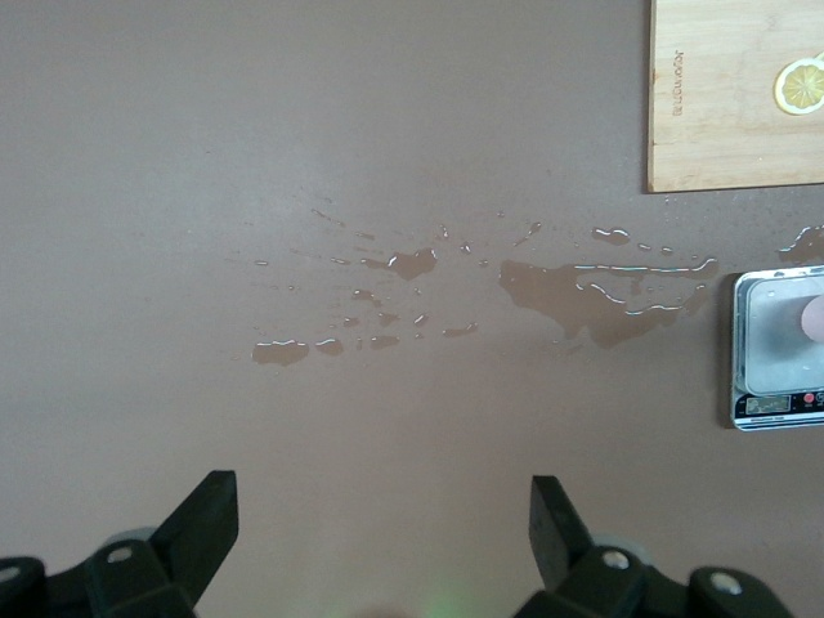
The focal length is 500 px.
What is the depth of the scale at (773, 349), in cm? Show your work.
Actual size ≈ 20.4 cm
Edges: (777, 269), (777, 428)
Size in pixels = 428 − 269 = 159 px
Distance = focal length × actual size ÷ size in pixels = 500 × 20.4 ÷ 159 = 64.2 cm
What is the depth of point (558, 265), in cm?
61.6
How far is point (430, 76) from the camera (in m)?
0.577
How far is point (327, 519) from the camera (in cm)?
68.5
